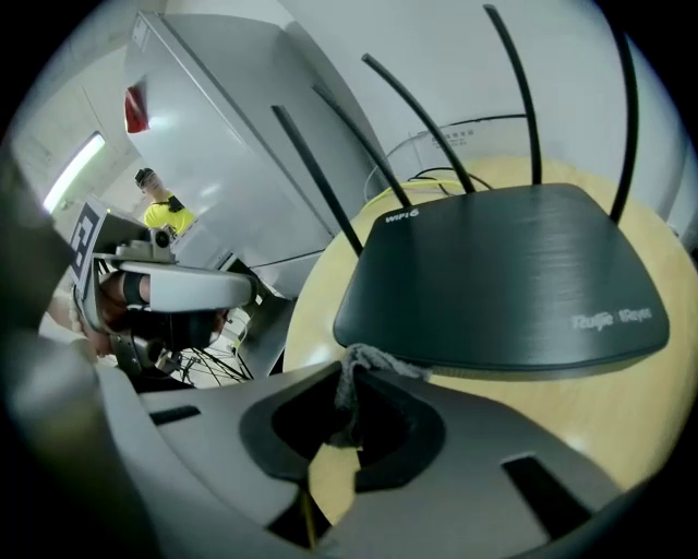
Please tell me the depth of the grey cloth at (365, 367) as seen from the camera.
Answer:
10.0 cm
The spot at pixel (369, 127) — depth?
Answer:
40.0 cm
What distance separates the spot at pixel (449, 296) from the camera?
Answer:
9.6 cm
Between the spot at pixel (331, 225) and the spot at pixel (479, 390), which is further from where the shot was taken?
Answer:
the spot at pixel (331, 225)
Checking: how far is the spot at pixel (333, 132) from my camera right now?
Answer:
45.6 cm
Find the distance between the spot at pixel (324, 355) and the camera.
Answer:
16.8 cm
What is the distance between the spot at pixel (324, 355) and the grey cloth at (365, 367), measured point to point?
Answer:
8.2 cm
